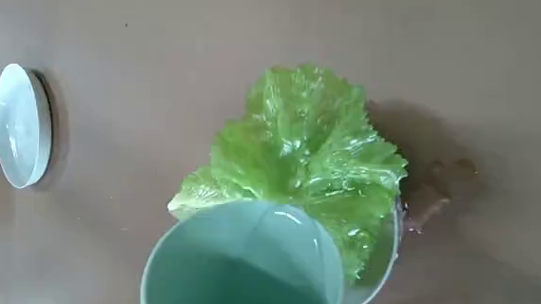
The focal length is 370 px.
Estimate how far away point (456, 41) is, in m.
0.206
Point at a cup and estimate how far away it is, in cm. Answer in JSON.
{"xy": [243, 282], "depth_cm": 15.6}
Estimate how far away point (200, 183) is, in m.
0.242
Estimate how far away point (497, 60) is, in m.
0.195
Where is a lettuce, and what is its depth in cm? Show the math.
Position in the image: (304, 147)
Endpoints: (223, 129), (391, 211)
Apparent span = √((391 - 223)² + (211 - 129)²) = 187 px
Actual span ≈ 10.7 cm
Distance = focal length · actual span / apparent span = 370 · 10.7 / 187 = 21.2 cm
